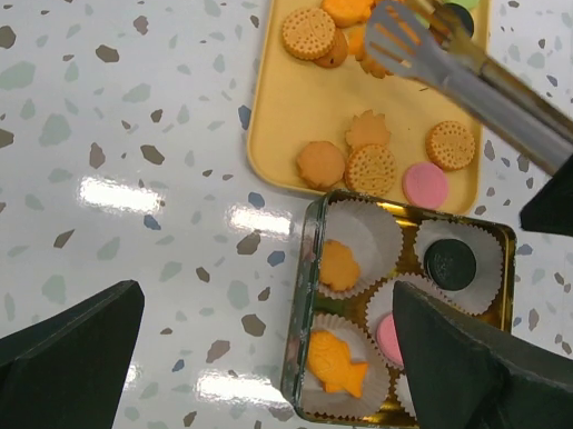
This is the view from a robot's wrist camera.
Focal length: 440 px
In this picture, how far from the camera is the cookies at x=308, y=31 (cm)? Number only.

38

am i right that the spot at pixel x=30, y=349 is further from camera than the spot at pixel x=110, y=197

no

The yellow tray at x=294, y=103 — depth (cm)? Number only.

38

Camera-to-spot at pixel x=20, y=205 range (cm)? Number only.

32

